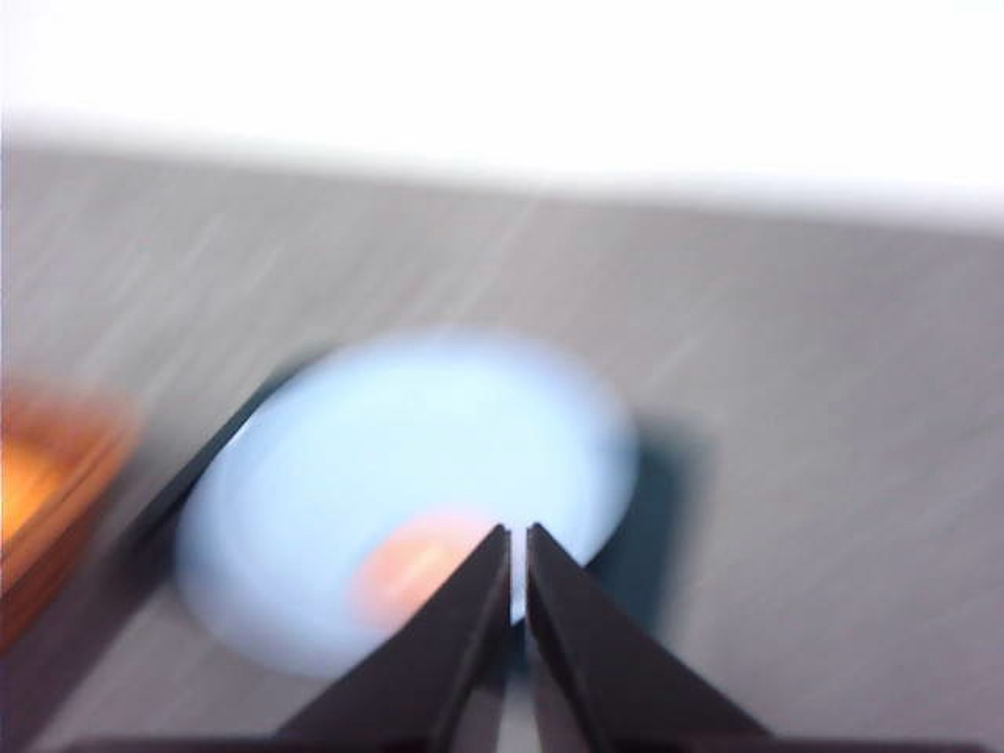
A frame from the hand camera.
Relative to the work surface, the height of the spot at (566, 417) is 0.024 meters.
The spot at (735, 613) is 0.000 meters above the work surface.
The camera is 0.283 meters above the work surface.
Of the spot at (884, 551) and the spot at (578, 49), the spot at (884, 551) is lower.
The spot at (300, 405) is 0.026 meters above the work surface.
